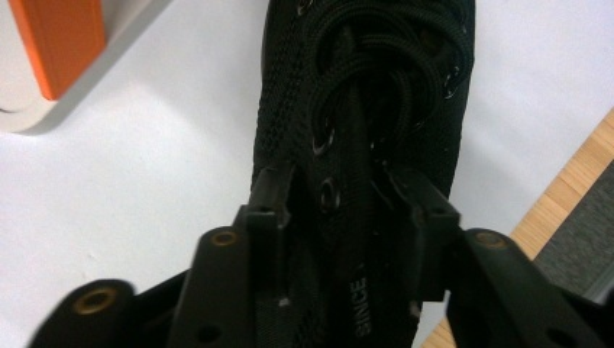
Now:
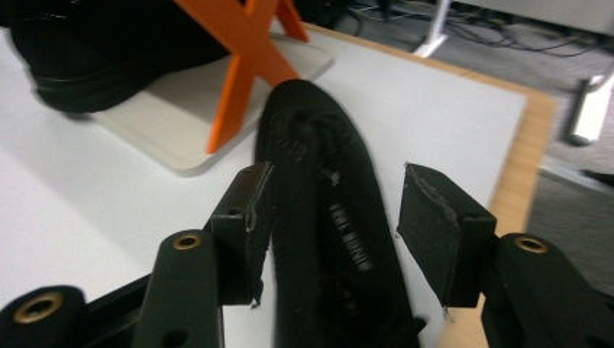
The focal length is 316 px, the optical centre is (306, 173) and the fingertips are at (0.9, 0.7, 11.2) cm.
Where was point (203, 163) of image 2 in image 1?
[47, 115]
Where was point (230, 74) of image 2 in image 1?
out of view
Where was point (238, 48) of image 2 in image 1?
out of view
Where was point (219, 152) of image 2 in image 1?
[69, 97]
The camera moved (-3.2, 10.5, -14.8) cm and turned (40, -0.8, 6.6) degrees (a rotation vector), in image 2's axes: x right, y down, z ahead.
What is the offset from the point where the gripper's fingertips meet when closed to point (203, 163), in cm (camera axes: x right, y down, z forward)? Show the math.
In image 1: (47, 115)
Lens distortion: small
Corrected for the turn = (47, 115) rotated by (-40, 0.8, -6.6) degrees = (20, 390)
Disparity in y = 390 - 163 = 227 px
Pixels from centre = 390 - 173 = 217 px
Depth = (focal length * move down - pixels from centre * move ahead) / disparity = (316 * 10.5 - 217 * (-14.8)) / 227 = (3318 - (-3211.6)) / 227 = 6529.6 / 227 = 28.8 cm
Right of the camera = (x - centre x) * depth / focal length = (203 - 306) * 28.8 / 316 = -9.4 cm
Down from the camera = (y - centre y) * depth / focal length = (163 - 173) * 28.8 / 316 = -0.9 cm
From the fingertips = (right, down, depth) - fingertips = (-9.4, -0.9, 28.8) - (0.9, 0.7, 11.2) = (-10.3, -1.6, 17.6) cm
Between the fingers? no
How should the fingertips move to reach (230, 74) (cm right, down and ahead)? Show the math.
In image 1: out of view, so can't triangulate
Estimated depth: about 26.7 cm
Right of the camera = (x - centre x) * depth / focal length = (230 - 306) * 26.7 / 316 = -6.4 cm
Down from the camera = (y - centre y) * depth / focal length = (74 - 173) * 26.7 / 316 = -8.4 cm
From the fingertips = (right, down, depth) - fingertips = (-6.4, -8.4, 26.7) - (0.9, 0.7, 11.2) = (-7.3, -9.1, 15.5) cm
Between the fingers? no
